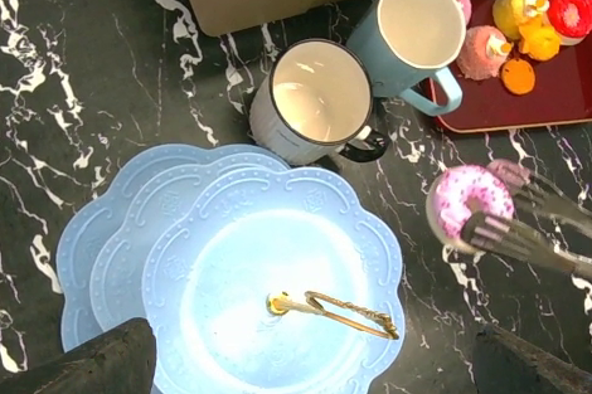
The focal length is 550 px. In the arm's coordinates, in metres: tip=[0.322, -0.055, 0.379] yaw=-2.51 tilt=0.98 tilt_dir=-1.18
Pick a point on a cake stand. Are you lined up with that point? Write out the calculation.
Cake stand: at (223, 283)
Going straight down, the gripper lands at: (217, 311)
Error right in the image ≈ 0.003 m
Error up in the image ≈ 0.015 m
Image right, in the arm's axes = (cos(yaw), sin(yaw)) = (cos(-2.51), sin(-2.51)) = (-0.807, -0.590)
Image up, in the arm's axes = (-sin(yaw), cos(yaw)) = (0.590, -0.807)
Move = error right × image right + error up × image up = 0.003 × (-0.807, -0.590) + 0.015 × (0.590, -0.807) = (0.006, -0.014) m
Target = tip + move = (0.322, -0.055) + (0.006, -0.014) = (0.328, -0.069) m
Distance to move = √(0.006² + (-0.014)²) = 0.015 m
Lined up (within 0.02 m)? 0.015 < 0.02, so yes
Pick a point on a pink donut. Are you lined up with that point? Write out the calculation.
Pink donut: at (470, 202)
Going straight down, the gripper lands at: (217, 311)
Error right in the image ≈ 0.194 m
Error up in the image ≈ 0.079 m
Image right, in the arm's axes = (cos(yaw), sin(yaw)) = (cos(-2.51), sin(-2.51)) = (-0.807, -0.590)
Image up, in the arm's axes = (-sin(yaw), cos(yaw)) = (0.590, -0.807)
Move = error right × image right + error up × image up = 0.194 × (-0.807, -0.590) + 0.079 × (0.590, -0.807) = (-0.110, -0.178) m
Target = tip + move = (0.322, -0.055) + (-0.110, -0.178) = (0.212, -0.233) m
Distance to move = √((-0.110)² + (-0.178)²) = 0.209 m
Lined up (within 0.02 m)? 0.209 ≥ 0.02, so no
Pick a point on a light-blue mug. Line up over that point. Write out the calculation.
Light-blue mug: at (416, 32)
Going straight down, the gripper lands at: (217, 311)
Error right in the image ≈ 0.178 m
Error up in the image ≈ 0.230 m
Image right, in the arm's axes = (cos(yaw), sin(yaw)) = (cos(-2.51), sin(-2.51)) = (-0.807, -0.590)
Image up, in the arm's axes = (-sin(yaw), cos(yaw)) = (0.590, -0.807)
Move = error right × image right + error up × image up = 0.178 × (-0.807, -0.590) + 0.230 × (0.590, -0.807) = (-0.008, -0.291) m
Target = tip + move = (0.322, -0.055) + (-0.008, -0.291) = (0.314, -0.346) m
Distance to move = √((-0.008)² + (-0.291)²) = 0.291 m
Lined up to begin with (within 0.02 m)? 0.291 ≥ 0.02, so no
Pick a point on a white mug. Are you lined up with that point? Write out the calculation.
White mug: at (319, 95)
Going straight down, the gripper lands at: (217, 311)
Error right in the image ≈ 0.097 m
Error up in the image ≈ 0.170 m
Image right, in the arm's axes = (cos(yaw), sin(yaw)) = (cos(-2.51), sin(-2.51)) = (-0.807, -0.590)
Image up, in the arm's axes = (-sin(yaw), cos(yaw)) = (0.590, -0.807)
Move = error right × image right + error up × image up = 0.097 × (-0.807, -0.590) + 0.170 × (0.590, -0.807) = (0.022, -0.194) m
Target = tip + move = (0.322, -0.055) + (0.022, -0.194) = (0.344, -0.249) m
Distance to move = √(0.022² + (-0.194)²) = 0.195 m
Lined up (within 0.02 m)? 0.195 ≥ 0.02, so no
